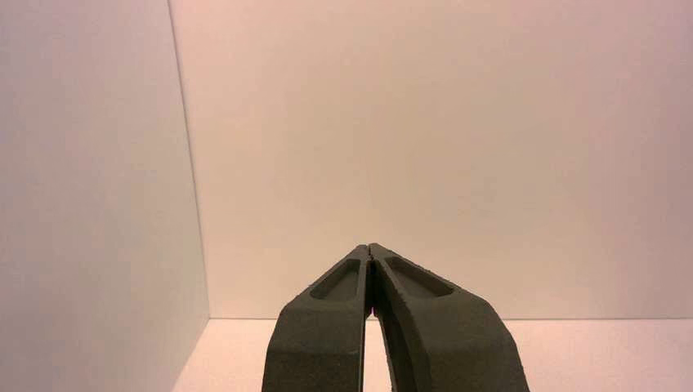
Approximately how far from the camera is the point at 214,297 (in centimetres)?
67.7

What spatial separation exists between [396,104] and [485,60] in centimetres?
14.7

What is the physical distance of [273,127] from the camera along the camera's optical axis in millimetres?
572

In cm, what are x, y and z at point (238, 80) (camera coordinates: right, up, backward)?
(-16.8, 18.5, -55.1)

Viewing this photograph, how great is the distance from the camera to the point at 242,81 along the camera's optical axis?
551 millimetres

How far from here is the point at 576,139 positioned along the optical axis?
0.576 m

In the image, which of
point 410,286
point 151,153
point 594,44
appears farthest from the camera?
point 594,44

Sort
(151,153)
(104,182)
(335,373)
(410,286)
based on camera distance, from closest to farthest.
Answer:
(335,373) → (410,286) → (104,182) → (151,153)

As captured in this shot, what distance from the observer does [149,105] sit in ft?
1.572

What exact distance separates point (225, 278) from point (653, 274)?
80.3cm

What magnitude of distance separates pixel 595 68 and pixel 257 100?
52.7 cm

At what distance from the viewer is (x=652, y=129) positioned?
57.2cm

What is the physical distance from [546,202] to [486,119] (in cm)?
18.6

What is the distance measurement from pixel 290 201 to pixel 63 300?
1.113ft

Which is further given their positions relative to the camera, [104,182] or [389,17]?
[389,17]

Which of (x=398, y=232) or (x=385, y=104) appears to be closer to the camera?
(x=385, y=104)

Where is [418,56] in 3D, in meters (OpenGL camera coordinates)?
(0.111, 0.216, -0.536)

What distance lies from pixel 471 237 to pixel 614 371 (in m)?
0.309

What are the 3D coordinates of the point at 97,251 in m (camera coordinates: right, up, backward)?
(-0.272, -0.057, -0.384)

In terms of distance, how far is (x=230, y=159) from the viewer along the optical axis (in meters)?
0.591

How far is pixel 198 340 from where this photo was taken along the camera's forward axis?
0.636 metres

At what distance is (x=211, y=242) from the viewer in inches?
25.18

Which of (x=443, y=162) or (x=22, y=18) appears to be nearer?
(x=22, y=18)
